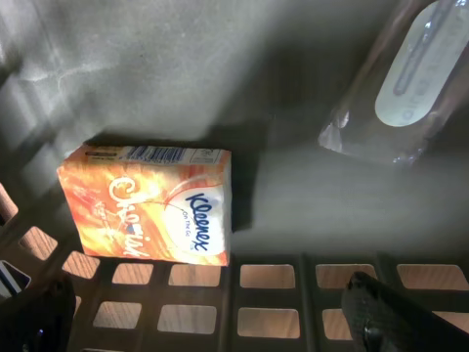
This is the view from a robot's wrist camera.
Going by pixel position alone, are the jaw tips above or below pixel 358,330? above
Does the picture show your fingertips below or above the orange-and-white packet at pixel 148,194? below
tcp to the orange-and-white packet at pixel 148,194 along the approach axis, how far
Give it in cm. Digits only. 5
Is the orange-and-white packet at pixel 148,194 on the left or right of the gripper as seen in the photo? left
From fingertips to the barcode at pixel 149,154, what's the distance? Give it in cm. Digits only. 7
